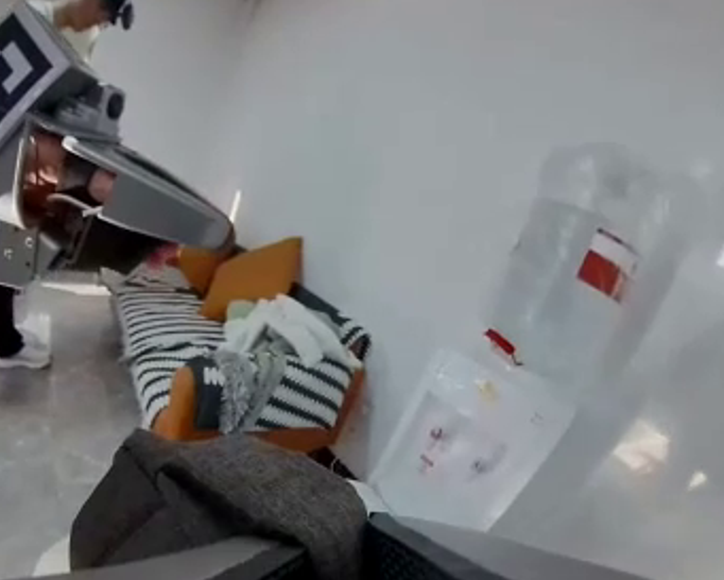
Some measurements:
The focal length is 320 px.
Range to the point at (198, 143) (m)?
2.331 m
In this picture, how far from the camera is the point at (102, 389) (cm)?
110.5 cm
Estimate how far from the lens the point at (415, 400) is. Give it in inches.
24.7 in
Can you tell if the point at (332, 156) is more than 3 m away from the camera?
nope
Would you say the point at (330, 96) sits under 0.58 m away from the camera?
nope
